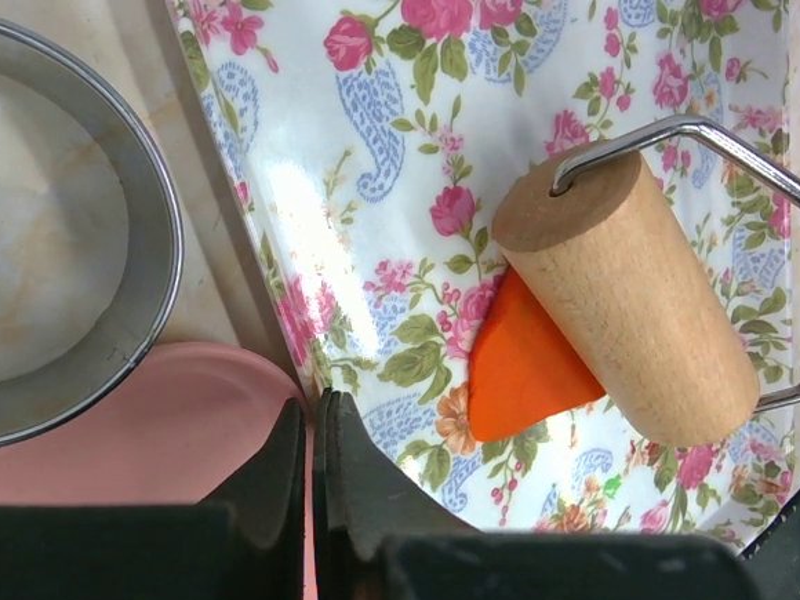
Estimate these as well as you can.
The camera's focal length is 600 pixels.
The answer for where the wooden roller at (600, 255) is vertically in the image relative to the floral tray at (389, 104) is down.
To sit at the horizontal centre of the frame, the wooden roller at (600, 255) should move left.
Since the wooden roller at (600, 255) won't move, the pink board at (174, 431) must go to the right in the image to meet it.
